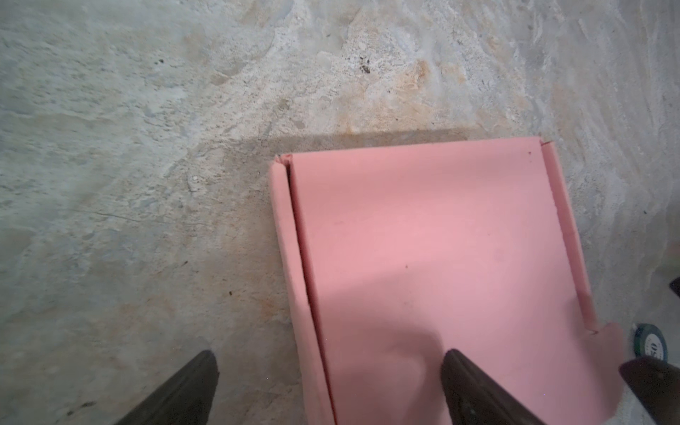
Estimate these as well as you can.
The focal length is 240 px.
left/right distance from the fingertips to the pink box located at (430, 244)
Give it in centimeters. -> 4.5 centimeters to the right.
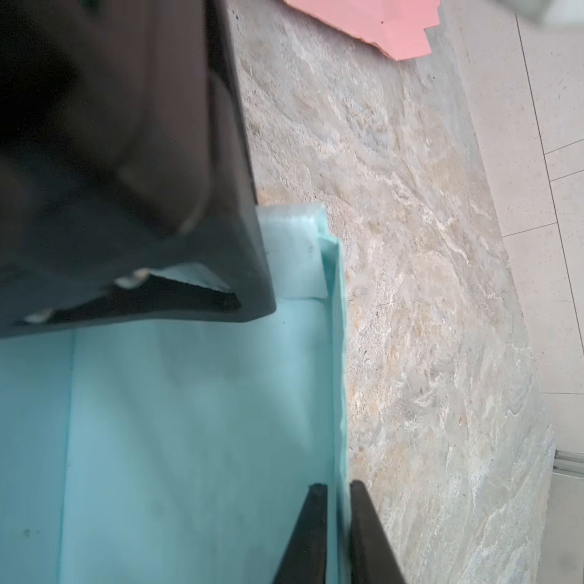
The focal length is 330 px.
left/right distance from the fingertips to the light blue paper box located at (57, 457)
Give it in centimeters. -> 9.6 centimeters to the left.
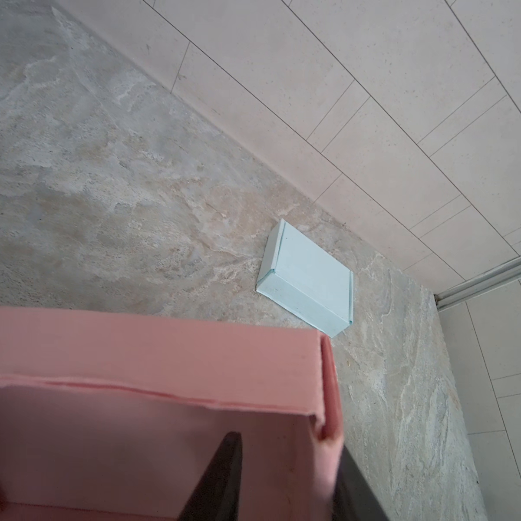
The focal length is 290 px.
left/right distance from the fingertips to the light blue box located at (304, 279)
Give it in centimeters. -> 4.5 centimeters to the right.
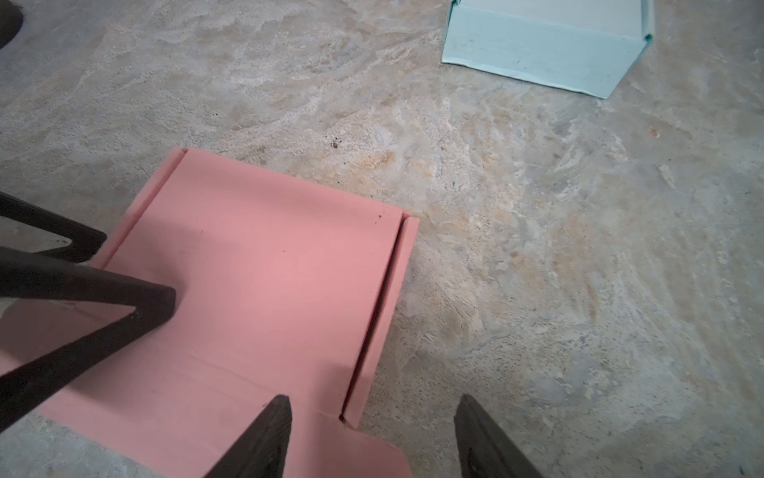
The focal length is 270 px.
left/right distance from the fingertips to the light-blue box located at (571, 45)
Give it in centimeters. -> 16.8 centimeters to the right.
